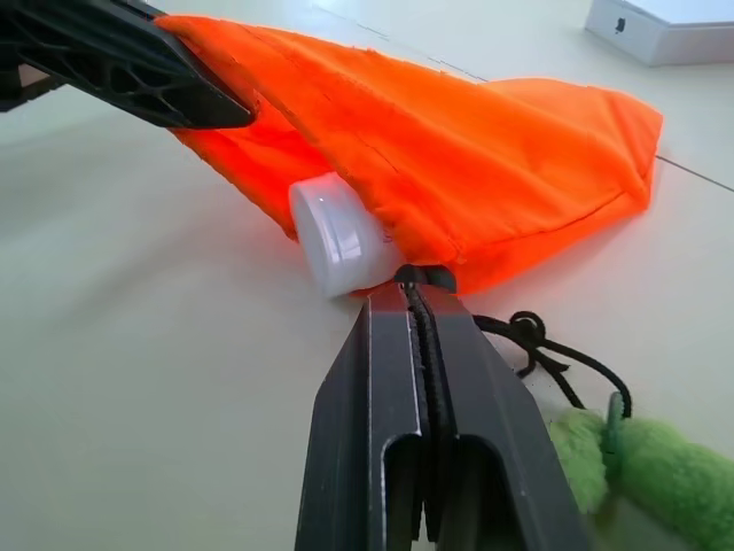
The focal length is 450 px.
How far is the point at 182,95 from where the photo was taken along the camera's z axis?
135 millimetres

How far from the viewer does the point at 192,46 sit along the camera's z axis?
0.430ft

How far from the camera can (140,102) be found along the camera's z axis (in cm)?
13.7

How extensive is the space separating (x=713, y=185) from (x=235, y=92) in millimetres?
223

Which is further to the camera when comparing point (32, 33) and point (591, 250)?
point (591, 250)

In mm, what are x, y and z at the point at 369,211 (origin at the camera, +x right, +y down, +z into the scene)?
(3, -19, 134)

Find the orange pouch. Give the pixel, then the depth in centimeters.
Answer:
(458, 160), 14.7 centimeters

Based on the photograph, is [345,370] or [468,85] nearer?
[345,370]

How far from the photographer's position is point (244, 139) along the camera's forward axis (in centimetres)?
15.5

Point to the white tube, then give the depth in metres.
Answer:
[334, 240], 0.133 metres

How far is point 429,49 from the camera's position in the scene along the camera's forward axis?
365 mm

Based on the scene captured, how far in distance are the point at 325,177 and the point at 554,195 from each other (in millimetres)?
87

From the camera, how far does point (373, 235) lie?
13.5cm

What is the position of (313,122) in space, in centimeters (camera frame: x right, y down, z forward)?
(-1.4, -4.5, 13.4)

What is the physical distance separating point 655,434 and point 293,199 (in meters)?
0.117

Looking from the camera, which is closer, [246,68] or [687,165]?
[246,68]

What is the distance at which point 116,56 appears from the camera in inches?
4.96

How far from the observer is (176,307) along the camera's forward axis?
0.162 meters

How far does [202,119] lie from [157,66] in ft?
0.064
